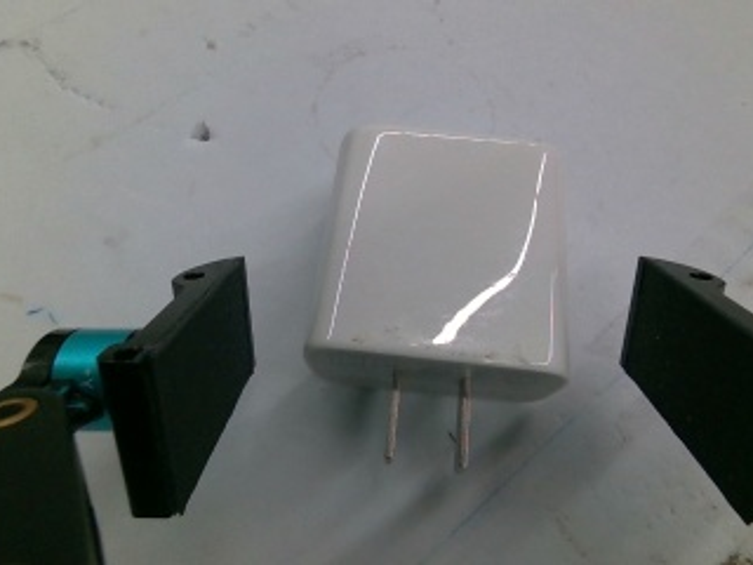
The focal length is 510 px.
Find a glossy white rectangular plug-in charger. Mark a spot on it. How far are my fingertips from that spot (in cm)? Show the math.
Where the fingertips would meet: pixel (436, 316), depth ≈ 11.4 cm
Glossy white rectangular plug-in charger: pixel (441, 267), depth ≈ 9.1 cm
Forward = object depth - fingertip depth = 9.1 - 11.4 = -2.3 cm
Right of the fingertips ≈ -0.1 cm
Down from the fingertips ≈ -1.0 cm
Straight-line distance = sqrt(forward^2 + right^2 + down^2) = sqrt((-2.3)^2 + (-0.1)^2 + (-1.0)^2) = 2.5 cm
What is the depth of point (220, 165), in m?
0.132
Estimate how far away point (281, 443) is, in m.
0.105
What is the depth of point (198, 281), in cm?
8.5
